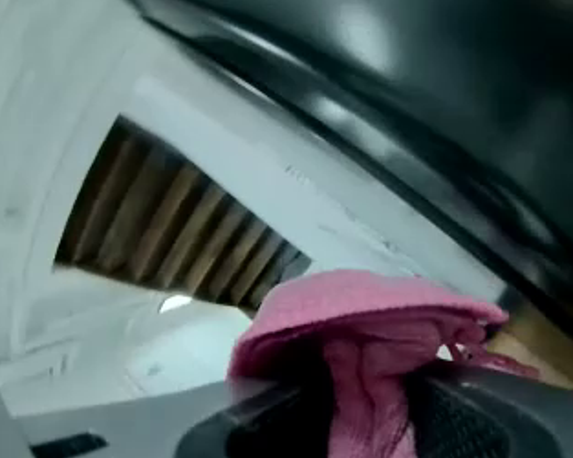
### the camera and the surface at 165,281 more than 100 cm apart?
Yes

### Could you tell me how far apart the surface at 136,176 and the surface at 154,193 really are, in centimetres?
It's about 19.5 cm.

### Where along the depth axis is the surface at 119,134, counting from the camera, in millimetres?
Looks like 1824 mm.

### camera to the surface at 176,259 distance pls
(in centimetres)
I'd say 252.3 cm.

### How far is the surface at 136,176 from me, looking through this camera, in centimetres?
About 209.4 cm from the camera.

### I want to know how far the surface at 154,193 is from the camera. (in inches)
87.4 in.

